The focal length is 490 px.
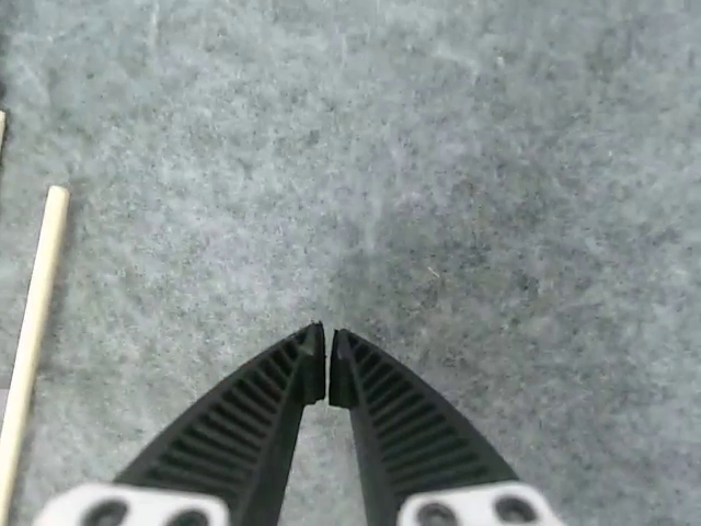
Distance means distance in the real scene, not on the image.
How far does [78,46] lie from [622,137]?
18.0cm

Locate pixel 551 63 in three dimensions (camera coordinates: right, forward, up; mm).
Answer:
(58, 151, 61)

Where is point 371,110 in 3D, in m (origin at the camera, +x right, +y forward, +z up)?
(0.003, 0.157, 0.049)

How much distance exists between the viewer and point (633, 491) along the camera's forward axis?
14.0 centimetres

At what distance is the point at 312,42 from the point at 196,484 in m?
0.135

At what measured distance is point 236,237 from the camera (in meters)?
0.159

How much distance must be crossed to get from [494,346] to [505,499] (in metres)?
0.074

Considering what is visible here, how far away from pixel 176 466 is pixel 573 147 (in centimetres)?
13.4

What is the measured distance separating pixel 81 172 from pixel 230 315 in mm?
70

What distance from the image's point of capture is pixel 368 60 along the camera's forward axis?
158mm

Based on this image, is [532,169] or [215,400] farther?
[532,169]

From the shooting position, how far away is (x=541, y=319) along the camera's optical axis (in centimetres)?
14.6

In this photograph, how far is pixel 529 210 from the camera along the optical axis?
0.149 meters

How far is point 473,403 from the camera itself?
14.6cm

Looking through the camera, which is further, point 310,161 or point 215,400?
point 310,161

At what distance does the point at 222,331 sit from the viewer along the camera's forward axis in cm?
15.7

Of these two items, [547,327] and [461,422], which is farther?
[547,327]

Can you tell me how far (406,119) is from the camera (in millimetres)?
155

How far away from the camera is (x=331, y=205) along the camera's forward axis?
15.6 cm

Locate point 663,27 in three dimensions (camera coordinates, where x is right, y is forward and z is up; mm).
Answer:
(91, 149, 71)

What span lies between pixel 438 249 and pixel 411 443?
73 mm
